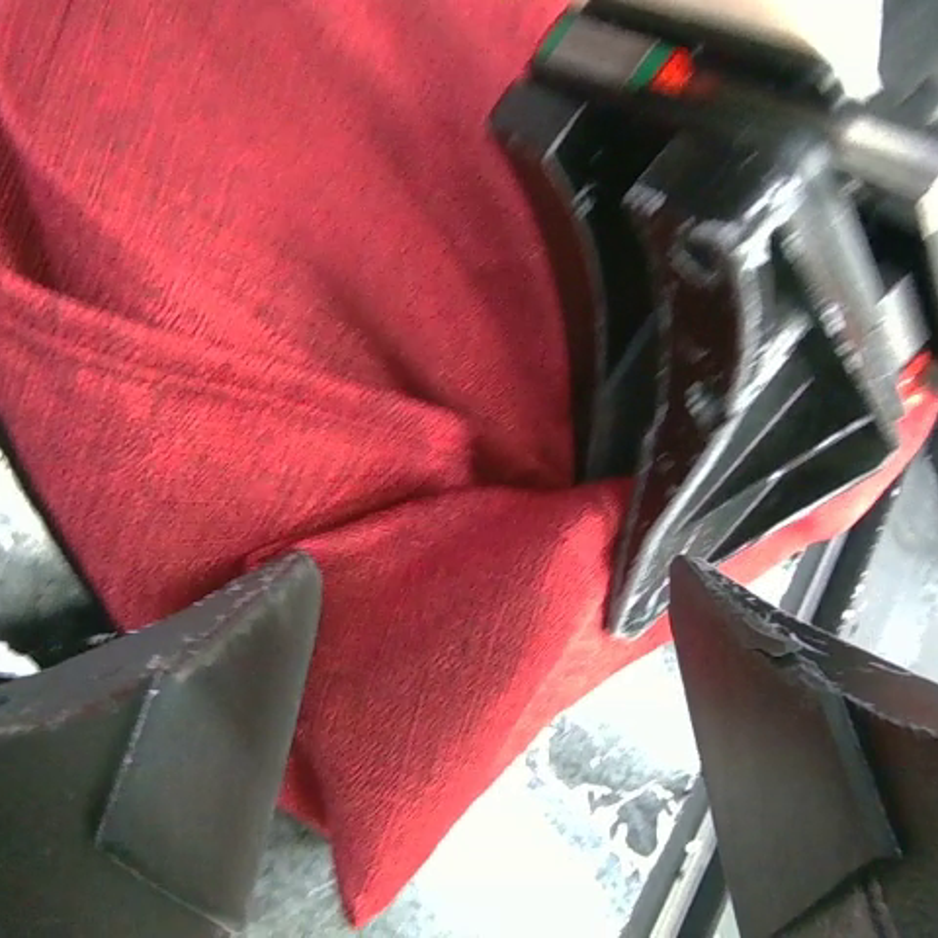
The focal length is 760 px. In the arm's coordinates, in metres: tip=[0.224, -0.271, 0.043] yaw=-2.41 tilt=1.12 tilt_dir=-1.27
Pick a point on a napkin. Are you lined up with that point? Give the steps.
Napkin: at (264, 292)
Spot straight below the gripper: (466, 573)
Gap right in the image ≈ -0.038 m
Gap up in the image ≈ 0.055 m
Image right, in the arm's axes = (cos(yaw), sin(yaw)) = (cos(-2.41), sin(-2.41)) = (-0.744, -0.668)
Image up, in the arm's axes = (-sin(yaw), cos(yaw)) = (0.668, -0.744)
Move = gap right × image right + gap up × image up = -0.038 × (-0.744, -0.668) + 0.055 × (0.668, -0.744) = (0.065, -0.016) m
Target = tip + move = (0.224, -0.271) + (0.065, -0.016) = (0.289, -0.287) m
Length of the move = √(0.065² + (-0.016)²) = 0.067 m
Lined up (within 0.02 m)? 0.067 ≥ 0.02, so no
